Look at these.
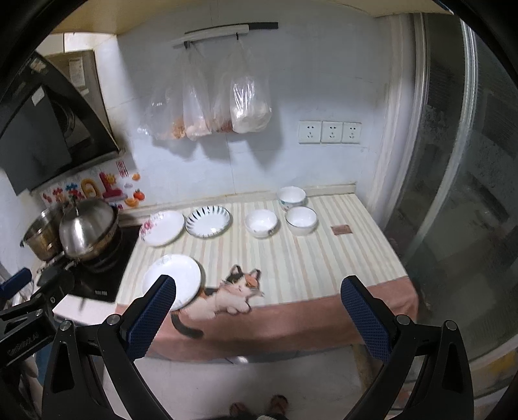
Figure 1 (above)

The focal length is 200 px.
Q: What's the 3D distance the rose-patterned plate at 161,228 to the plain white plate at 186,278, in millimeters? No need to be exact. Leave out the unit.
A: 291
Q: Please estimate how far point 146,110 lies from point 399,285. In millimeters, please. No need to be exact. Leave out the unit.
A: 943
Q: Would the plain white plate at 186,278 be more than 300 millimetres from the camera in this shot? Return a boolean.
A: true
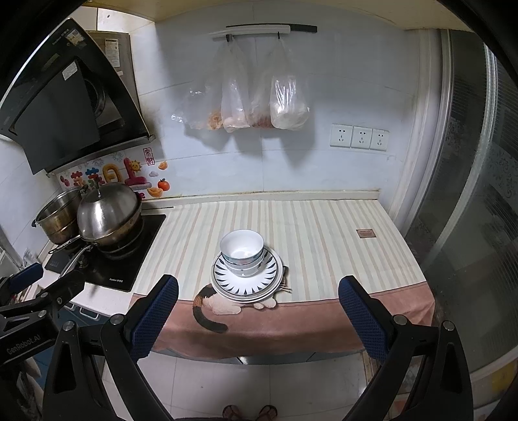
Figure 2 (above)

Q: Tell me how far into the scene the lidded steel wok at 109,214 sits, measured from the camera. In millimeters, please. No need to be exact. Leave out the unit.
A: 507
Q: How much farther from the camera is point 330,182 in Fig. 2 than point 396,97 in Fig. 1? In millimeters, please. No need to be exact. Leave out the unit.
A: 289
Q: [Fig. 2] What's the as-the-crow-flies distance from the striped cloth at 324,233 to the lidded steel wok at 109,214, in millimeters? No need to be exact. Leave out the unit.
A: 731
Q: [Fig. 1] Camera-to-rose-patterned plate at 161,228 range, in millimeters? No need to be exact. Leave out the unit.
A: 743
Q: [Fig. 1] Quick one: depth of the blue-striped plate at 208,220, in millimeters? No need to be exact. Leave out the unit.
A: 758
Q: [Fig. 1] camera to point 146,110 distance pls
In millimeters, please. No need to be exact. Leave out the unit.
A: 470
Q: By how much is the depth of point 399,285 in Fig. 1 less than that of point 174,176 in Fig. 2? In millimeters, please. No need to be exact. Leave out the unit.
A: 279
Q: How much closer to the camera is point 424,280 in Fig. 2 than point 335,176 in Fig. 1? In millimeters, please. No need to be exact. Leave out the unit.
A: 326
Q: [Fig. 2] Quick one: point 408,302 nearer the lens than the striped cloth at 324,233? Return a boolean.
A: true
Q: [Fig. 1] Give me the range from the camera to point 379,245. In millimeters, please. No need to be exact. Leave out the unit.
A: 597
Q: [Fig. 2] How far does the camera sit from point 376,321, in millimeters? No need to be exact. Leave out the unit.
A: 67
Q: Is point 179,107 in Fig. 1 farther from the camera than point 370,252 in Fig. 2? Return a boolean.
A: false
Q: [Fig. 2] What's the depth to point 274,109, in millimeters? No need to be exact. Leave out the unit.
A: 472
